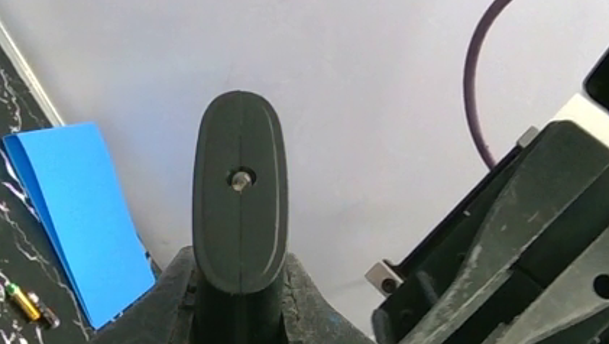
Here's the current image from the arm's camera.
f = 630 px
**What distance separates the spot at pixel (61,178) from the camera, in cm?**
67.9 cm

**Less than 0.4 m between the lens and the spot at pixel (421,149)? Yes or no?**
no

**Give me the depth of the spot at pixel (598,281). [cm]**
20.7 cm

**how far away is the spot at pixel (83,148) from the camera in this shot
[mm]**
741 mm

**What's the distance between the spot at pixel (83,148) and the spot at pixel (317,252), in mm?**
333 mm

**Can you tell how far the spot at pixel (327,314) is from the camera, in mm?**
102 mm

